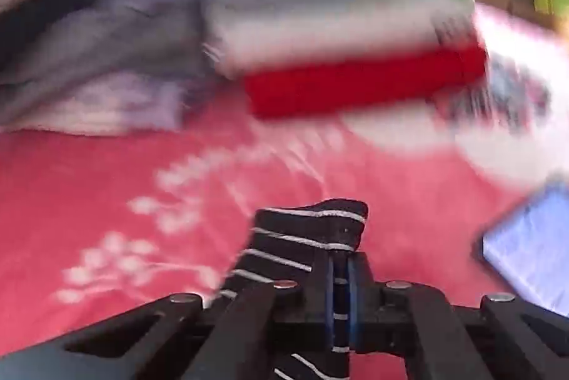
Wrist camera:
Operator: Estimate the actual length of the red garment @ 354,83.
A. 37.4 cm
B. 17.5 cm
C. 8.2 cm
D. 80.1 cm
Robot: B. 17.5 cm
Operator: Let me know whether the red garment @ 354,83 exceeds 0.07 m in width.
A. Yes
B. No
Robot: B. No
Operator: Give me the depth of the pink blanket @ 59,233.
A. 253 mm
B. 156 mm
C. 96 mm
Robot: A. 253 mm
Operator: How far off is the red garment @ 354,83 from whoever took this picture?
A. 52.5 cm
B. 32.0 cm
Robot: B. 32.0 cm
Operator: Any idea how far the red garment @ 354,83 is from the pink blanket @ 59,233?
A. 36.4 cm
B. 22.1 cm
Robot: B. 22.1 cm
